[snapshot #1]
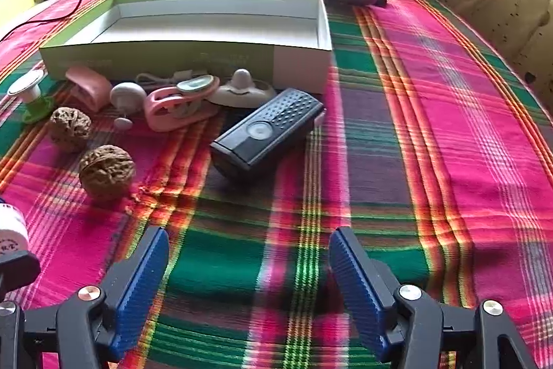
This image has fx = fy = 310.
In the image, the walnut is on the left.
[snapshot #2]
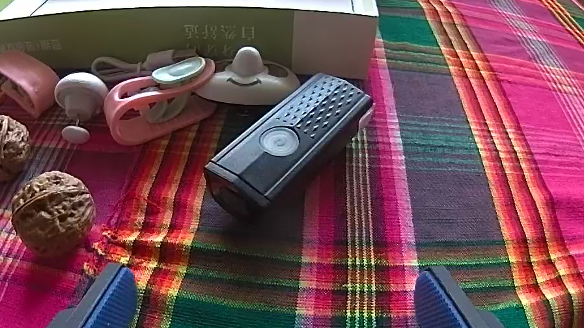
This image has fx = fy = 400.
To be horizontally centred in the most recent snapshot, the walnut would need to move right.
